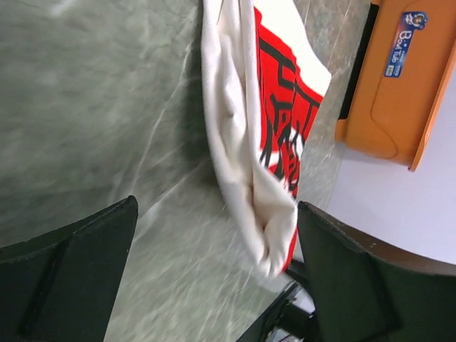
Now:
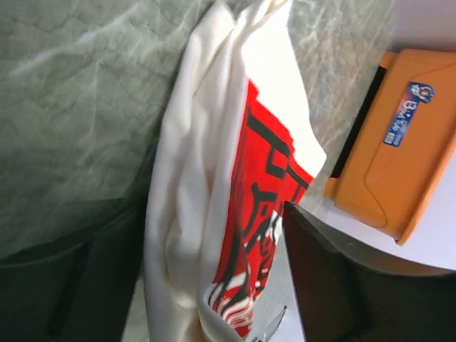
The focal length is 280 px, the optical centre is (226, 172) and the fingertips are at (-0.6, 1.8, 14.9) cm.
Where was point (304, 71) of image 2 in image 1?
[296, 1]
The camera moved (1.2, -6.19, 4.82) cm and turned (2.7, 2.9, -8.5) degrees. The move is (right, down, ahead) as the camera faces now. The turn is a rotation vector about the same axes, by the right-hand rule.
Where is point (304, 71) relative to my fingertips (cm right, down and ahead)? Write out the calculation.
Same point in image 1: (296, 1)
Lens distortion: small
With the camera's turn undone = (296, 1) rotated by (-2.7, -2.9, 8.5) degrees = (302, 31)
Disparity in y = 31 − 71 = -40 px
Pixels from centre = 31 − 172 = -141 px
Depth = (focal length × move down − pixels from centre × move ahead) / disparity = (280 × (-6.19) − (-141) × 4.82) / (-40) = (-1733.2 − (-679.62)) / (-40) = -1053.58 / (-40) = 26.3 cm
Right of the camera = (x − centre x) × depth / focal length = (304 − 226) × 26.3 / 280 = 7.3 cm
Down from the camera = (y − centre y) × depth / focal length = (71 − 172) × 26.3 / 280 = -9.5 cm
From the fingertips = (right, down, depth) − fingertips = (7.3, -9.5, 26.3) − (-0.6, 1.8, 14.9) = (7.9, -11.3, 11.4) cm
Is that point where the fingertips would close? no
